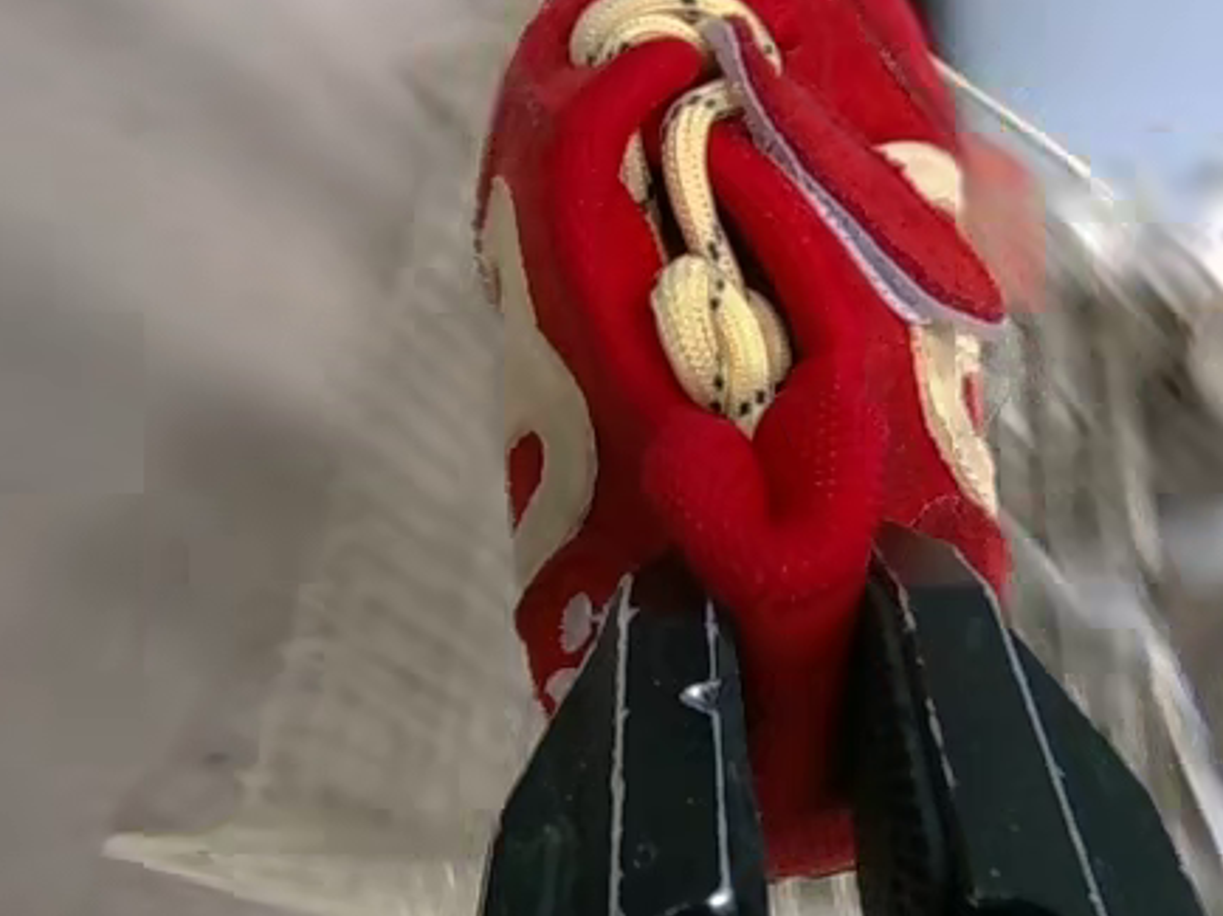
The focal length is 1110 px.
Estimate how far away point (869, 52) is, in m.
0.140
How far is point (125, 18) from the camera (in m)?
0.246
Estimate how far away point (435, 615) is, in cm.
28.8
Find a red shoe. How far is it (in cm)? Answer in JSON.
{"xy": [745, 294], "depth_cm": 10.1}
